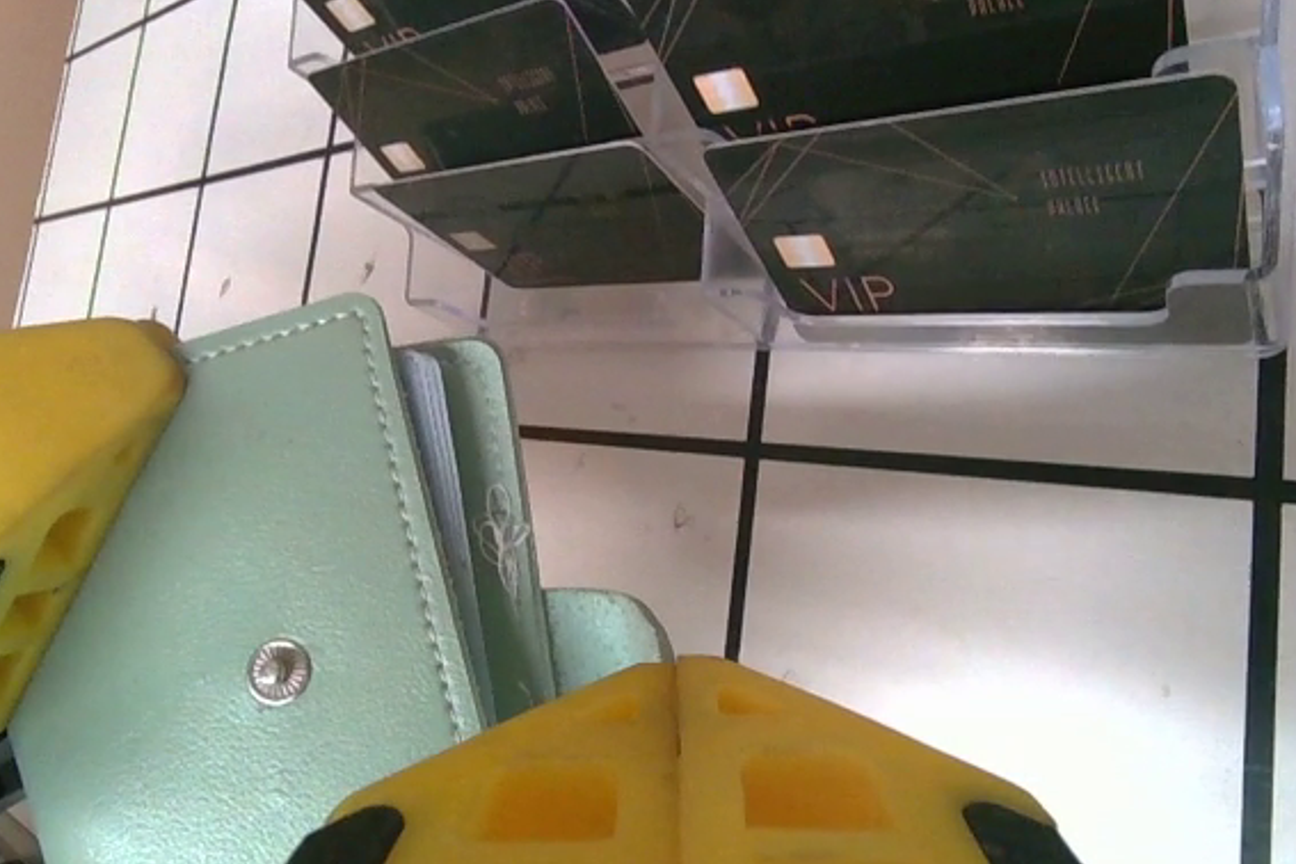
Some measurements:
If this photo were printed mirror-reversed across a two-page spread, which page would the card holder near column 273, row 554 be on, right or left? right
For someone behind the camera facing the same way, is the card holder near column 273, row 554 on their right-hand side? no
